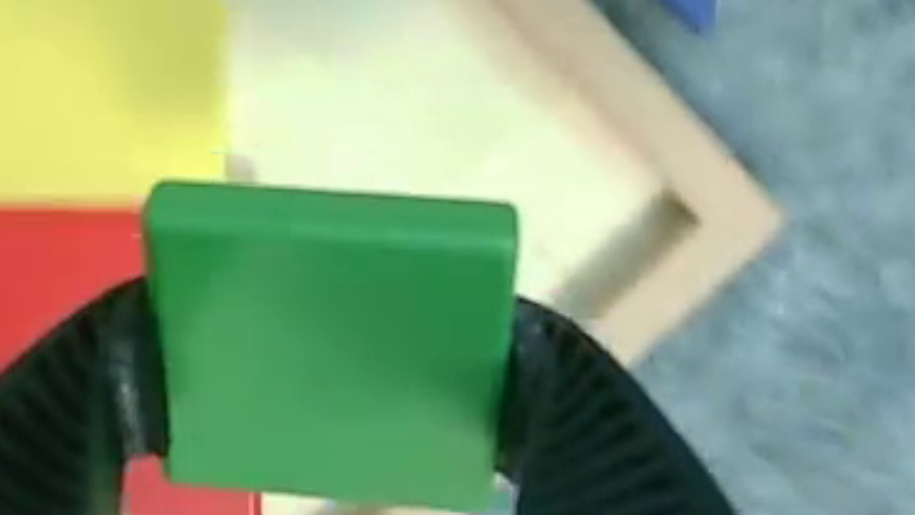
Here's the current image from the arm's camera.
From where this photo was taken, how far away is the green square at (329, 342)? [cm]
11.2 centimeters
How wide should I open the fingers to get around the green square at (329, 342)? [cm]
4.0 centimeters
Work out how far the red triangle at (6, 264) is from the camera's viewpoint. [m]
0.166 meters
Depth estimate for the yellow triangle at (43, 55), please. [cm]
16.0 centimeters
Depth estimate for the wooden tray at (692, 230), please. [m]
0.169 meters
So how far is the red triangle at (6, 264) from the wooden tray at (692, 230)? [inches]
4.1 inches
